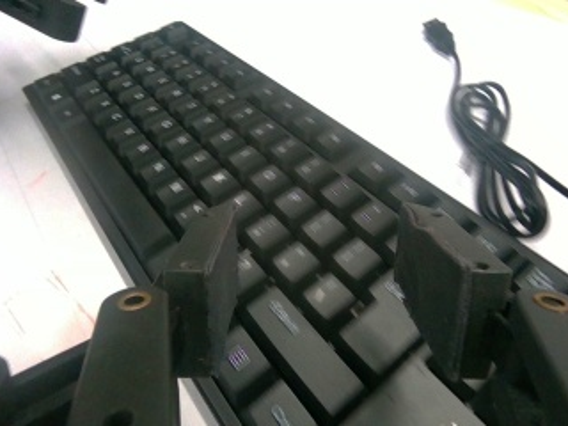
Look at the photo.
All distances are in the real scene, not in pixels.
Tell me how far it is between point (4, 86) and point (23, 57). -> 43 mm
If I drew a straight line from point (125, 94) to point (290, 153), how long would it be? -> 120 mm
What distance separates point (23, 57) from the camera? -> 318 mm
